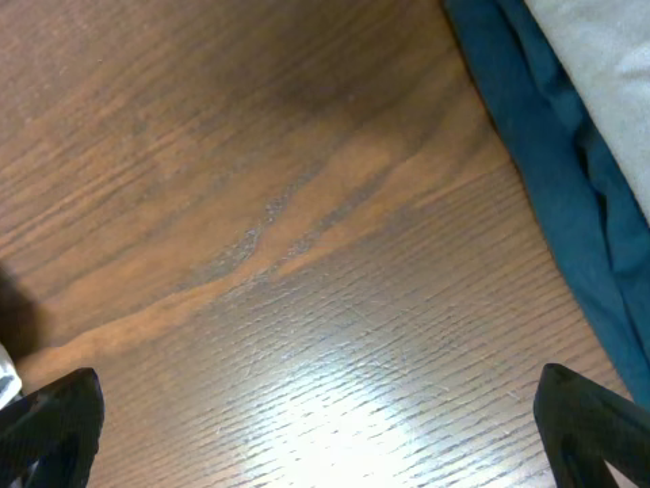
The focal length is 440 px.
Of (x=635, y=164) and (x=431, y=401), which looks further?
(x=431, y=401)

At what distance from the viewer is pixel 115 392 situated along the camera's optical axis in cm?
23.5

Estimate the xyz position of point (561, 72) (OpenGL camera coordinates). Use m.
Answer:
(0.103, 0.075, -0.192)

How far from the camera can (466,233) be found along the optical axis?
0.681 feet

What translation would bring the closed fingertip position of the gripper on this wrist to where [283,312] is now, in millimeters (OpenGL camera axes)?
(-19, 0, -126)

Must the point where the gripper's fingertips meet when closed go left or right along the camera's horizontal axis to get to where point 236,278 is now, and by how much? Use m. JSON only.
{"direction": "left", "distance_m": 0.043}

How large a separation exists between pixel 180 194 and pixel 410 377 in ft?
0.482

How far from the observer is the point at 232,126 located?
0.714 feet

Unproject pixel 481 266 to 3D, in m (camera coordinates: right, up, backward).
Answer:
(0.073, -0.010, -0.208)

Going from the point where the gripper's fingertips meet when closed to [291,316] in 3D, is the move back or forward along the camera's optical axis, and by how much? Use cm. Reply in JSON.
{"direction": "forward", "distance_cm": 12.6}

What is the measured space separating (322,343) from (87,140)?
6.38 inches

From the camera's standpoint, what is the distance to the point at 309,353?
0.723 ft

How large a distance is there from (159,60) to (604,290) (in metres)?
0.239

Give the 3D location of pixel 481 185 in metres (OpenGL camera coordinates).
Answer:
(0.073, 0.027, -0.205)

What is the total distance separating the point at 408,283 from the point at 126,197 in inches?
5.93

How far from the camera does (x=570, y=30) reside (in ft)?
0.579

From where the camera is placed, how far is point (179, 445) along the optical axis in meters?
0.232

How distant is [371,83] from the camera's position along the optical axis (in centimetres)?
20.8

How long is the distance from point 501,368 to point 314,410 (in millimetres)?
93

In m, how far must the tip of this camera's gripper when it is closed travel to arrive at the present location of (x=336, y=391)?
0.131

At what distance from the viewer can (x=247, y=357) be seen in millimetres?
225

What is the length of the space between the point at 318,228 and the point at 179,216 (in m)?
0.073

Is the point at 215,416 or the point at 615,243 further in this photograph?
the point at 215,416

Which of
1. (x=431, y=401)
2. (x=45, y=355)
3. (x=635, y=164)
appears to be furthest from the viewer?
(x=45, y=355)

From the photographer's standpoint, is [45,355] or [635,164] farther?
[45,355]

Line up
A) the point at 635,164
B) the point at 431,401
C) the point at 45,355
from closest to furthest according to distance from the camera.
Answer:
the point at 635,164, the point at 431,401, the point at 45,355

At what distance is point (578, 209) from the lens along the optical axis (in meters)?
0.197
